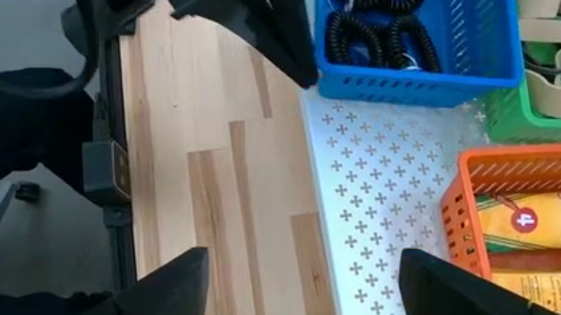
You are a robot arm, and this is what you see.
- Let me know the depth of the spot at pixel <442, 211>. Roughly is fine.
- About 255mm.
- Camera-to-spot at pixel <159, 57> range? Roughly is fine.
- About 442mm.
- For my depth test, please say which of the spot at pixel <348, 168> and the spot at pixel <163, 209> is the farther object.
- The spot at pixel <163, 209>.
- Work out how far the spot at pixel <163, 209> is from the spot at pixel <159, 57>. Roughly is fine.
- About 160mm.
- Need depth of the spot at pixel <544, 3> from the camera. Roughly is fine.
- About 283mm.
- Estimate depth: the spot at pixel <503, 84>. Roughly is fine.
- About 236mm.
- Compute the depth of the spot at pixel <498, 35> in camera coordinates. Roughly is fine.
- About 251mm.
